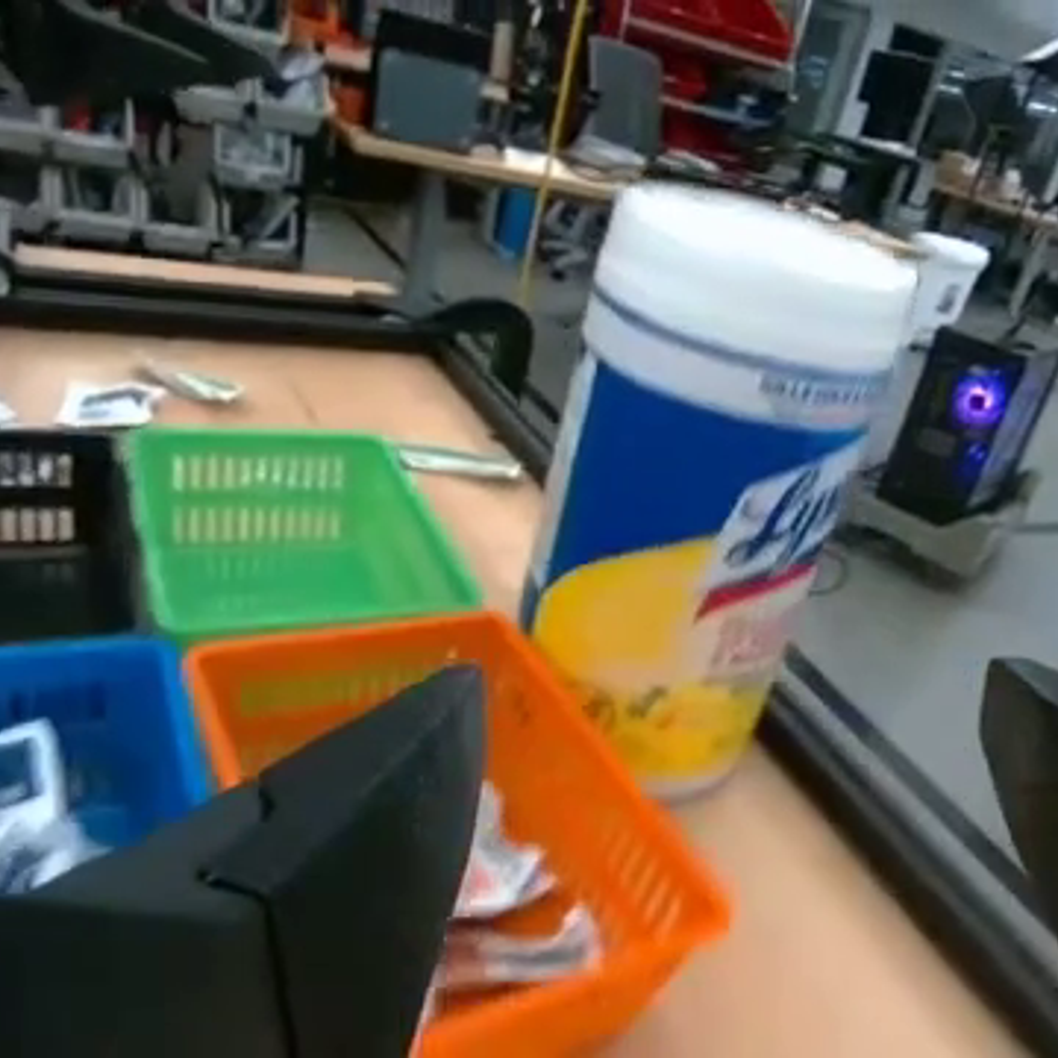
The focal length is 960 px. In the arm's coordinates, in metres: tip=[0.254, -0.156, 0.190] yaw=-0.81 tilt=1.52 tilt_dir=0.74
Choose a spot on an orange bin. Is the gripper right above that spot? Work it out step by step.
Orange bin: at (577, 794)
Where the gripper would land: below the image
Offset right in the image ≈ 0.005 m
Offset up in the image ≈ 0.156 m
Image right, in the arm's axes = (cos(yaw), sin(yaw)) = (cos(-0.81), sin(-0.81)) = (0.689, -0.724)
Image up, in the arm's axes = (-sin(yaw), cos(yaw)) = (0.724, 0.689)
Move = offset right × image right + offset up × image up = 0.005 × (0.689, -0.724) + 0.156 × (0.724, 0.689) = (0.116, 0.104) m
Goal = tip + move = (0.254, -0.156) + (0.116, 0.104) = (0.370, -0.052) m
Distance to move = √(0.116² + 0.104²) = 0.156 m
Lined up (within 0.02 m)? 0.156 ≥ 0.02, so no
